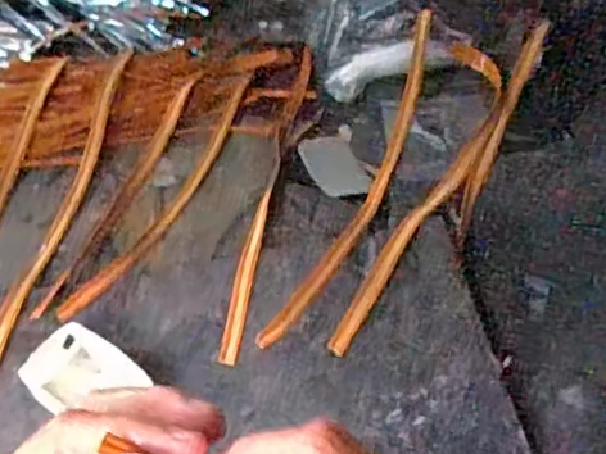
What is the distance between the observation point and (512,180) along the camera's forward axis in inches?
33.77

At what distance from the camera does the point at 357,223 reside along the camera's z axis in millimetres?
792

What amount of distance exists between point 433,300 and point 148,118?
40.1 centimetres

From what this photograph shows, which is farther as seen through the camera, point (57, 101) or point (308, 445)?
point (57, 101)

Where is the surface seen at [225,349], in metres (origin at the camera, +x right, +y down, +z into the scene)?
(-0.068, 0.108, 0.700)

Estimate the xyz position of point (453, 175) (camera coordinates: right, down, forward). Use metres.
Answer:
(0.159, -0.055, 0.835)

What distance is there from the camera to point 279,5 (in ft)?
3.455

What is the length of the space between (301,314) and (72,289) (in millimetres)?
216

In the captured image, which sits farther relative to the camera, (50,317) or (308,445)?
(50,317)

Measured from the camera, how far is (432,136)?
87.2 cm

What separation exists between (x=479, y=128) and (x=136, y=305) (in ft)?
1.356

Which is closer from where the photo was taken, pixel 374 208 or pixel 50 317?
pixel 50 317

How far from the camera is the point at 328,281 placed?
28.97 inches

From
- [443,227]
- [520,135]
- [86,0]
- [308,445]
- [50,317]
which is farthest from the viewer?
[86,0]

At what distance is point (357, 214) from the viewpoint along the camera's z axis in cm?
80.3

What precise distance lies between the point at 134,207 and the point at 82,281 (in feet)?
0.384

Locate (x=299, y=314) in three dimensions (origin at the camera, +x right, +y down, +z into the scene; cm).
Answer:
(-0.3, 7.9, 71.7)

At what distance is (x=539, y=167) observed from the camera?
873 mm

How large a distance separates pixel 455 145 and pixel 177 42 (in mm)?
374

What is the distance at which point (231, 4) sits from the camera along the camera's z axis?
1.052 m

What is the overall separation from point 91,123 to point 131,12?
16.8cm

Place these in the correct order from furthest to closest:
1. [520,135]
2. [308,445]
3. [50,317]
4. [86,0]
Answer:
[86,0] → [520,135] → [50,317] → [308,445]

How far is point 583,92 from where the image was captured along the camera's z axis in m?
0.930
